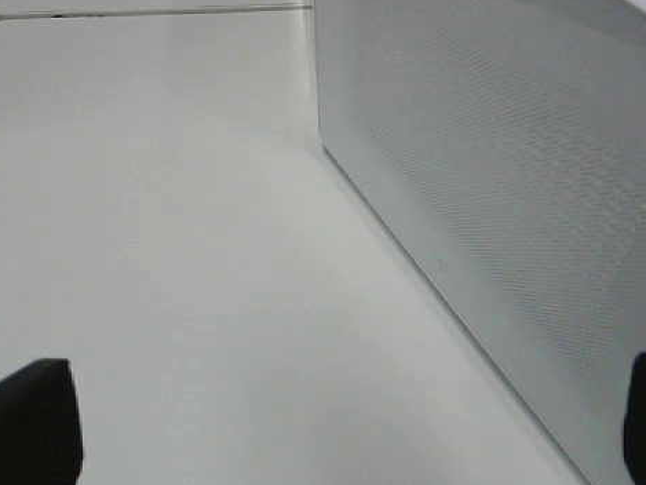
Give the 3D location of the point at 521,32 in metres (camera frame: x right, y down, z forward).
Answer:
(0.078, -0.083, 0.264)

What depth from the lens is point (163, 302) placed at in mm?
439

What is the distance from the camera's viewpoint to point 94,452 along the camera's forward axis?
1.233ft

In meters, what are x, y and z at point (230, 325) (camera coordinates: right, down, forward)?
(-0.057, 0.051, 0.424)

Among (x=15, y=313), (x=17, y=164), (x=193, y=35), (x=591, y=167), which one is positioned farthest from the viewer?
(x=193, y=35)

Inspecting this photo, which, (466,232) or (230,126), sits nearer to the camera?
(466,232)

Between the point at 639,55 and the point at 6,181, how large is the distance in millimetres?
456

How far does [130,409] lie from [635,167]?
294 millimetres

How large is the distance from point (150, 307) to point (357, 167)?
16.6 centimetres

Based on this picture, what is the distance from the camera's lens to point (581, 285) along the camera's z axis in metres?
0.29

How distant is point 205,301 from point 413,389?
14.3 cm

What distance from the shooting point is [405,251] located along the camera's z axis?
17.95 inches

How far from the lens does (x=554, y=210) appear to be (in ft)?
0.94

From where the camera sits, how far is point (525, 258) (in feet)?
1.05

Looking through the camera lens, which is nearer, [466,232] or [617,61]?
[617,61]

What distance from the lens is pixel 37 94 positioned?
59.2 cm

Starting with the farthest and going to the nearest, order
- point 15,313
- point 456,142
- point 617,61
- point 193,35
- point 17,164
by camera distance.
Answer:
point 193,35
point 17,164
point 15,313
point 456,142
point 617,61

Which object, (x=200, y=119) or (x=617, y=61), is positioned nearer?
(x=617, y=61)

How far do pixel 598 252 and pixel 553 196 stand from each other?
0.099ft

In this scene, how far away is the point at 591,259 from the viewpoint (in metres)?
0.28

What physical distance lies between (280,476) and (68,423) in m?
0.26

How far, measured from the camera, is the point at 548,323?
322mm

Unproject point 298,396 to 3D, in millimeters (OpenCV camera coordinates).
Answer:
(-14, 87, 390)
